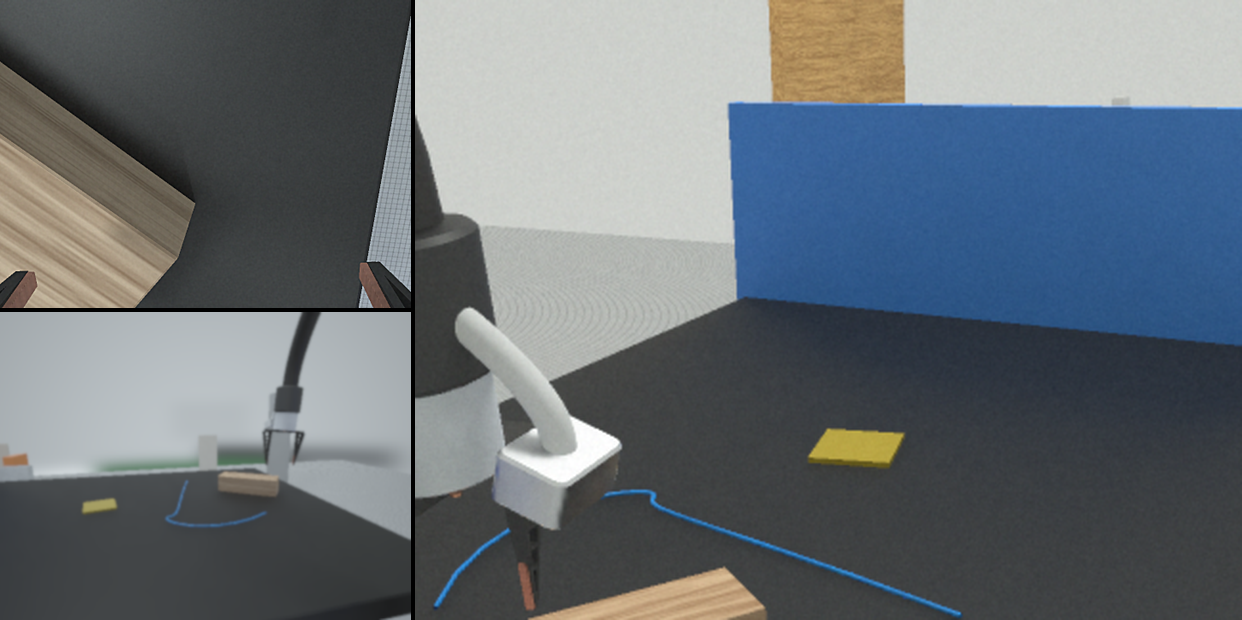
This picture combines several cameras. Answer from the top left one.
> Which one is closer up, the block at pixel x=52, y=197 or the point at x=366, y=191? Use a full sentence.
Between the block at pixel x=52, y=197 and the point at x=366, y=191, the one that comes first in depth is the block at pixel x=52, y=197.
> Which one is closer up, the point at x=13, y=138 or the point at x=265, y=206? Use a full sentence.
Between the point at x=13, y=138 and the point at x=265, y=206, the one that comes first in depth is the point at x=13, y=138.
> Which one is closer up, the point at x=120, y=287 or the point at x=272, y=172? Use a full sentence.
Between the point at x=120, y=287 and the point at x=272, y=172, the one that comes first in depth is the point at x=120, y=287.
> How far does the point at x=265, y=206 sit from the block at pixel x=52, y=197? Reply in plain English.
Straight-line distance, the block at pixel x=52, y=197 to the point at x=265, y=206: 8.1 centimetres.
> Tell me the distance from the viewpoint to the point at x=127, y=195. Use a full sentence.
The point at x=127, y=195 has a depth from the camera of 15.1 centimetres.
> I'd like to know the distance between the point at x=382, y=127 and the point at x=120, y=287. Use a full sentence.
Taking depth into account, the point at x=382, y=127 and the point at x=120, y=287 are 10.9 centimetres apart.
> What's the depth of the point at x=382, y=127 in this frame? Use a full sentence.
From the viewpoint of this photo, the point at x=382, y=127 is 16.1 centimetres away.
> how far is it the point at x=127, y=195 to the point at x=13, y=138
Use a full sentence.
From the point at x=127, y=195 to the point at x=13, y=138 it is 3.9 centimetres.
